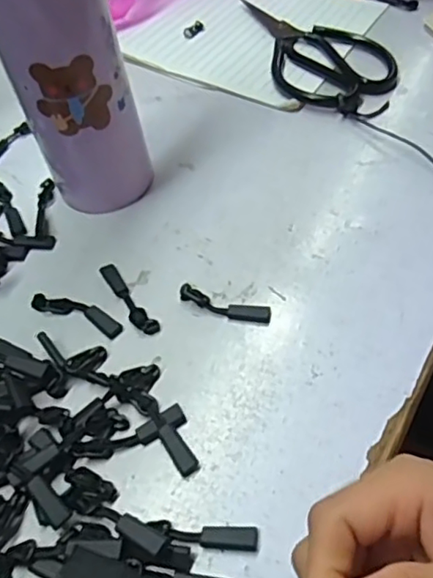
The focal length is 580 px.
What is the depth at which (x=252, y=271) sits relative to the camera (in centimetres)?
35.0

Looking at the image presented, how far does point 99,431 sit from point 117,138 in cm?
16.8

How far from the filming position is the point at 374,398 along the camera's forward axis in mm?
296

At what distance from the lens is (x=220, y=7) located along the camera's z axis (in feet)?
1.719

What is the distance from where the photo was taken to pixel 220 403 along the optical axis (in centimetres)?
30.6

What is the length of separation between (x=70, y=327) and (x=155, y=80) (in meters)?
0.235

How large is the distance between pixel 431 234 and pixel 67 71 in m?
0.233

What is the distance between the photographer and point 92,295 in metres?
0.352

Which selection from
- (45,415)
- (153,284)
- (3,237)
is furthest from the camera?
(3,237)

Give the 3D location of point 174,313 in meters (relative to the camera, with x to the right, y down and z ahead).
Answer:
(-0.023, 0.013, 0.341)

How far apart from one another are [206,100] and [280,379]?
24.9 centimetres

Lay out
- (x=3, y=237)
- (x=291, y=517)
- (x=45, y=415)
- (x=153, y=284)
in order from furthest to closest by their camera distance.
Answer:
(x=3, y=237)
(x=153, y=284)
(x=45, y=415)
(x=291, y=517)

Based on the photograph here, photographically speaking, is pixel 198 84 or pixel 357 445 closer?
pixel 357 445

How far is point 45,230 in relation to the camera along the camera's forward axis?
0.389m

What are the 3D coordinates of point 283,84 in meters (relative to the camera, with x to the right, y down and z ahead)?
(0.052, -0.162, 0.442)

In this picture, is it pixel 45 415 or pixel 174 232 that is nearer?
pixel 45 415

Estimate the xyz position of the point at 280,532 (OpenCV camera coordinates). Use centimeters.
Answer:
(2.9, 10.5, 26.8)

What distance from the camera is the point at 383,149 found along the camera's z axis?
397 mm

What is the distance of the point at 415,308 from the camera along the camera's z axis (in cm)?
32.3

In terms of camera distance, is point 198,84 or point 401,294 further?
point 198,84

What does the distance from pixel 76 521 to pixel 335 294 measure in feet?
0.558

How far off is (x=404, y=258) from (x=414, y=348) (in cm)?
6.2

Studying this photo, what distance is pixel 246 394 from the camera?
1.006ft
